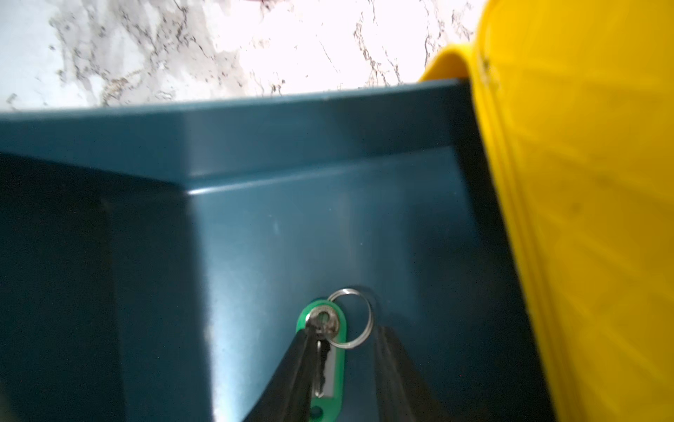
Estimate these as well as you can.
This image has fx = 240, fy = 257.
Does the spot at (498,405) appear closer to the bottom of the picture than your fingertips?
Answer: Yes.
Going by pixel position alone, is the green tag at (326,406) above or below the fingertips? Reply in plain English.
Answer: The green tag at (326,406) appears below the fingertips in the photo.
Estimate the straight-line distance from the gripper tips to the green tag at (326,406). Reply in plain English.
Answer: I'd put it at 2.6 centimetres.
